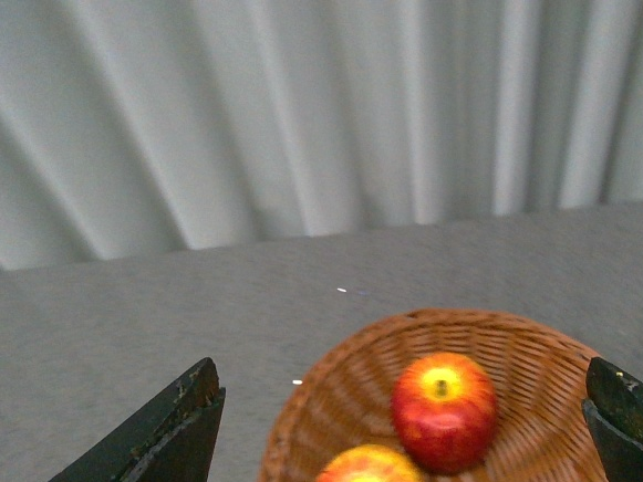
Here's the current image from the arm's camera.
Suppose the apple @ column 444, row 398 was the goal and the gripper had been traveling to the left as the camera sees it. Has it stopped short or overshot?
overshot

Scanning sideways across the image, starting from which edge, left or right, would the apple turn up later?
left

